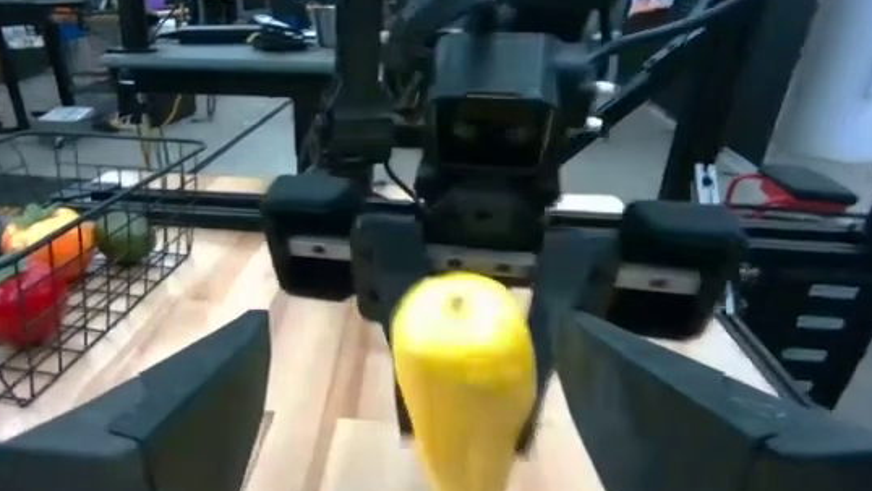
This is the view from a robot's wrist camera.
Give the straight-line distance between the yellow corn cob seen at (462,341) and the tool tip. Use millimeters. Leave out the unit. 34
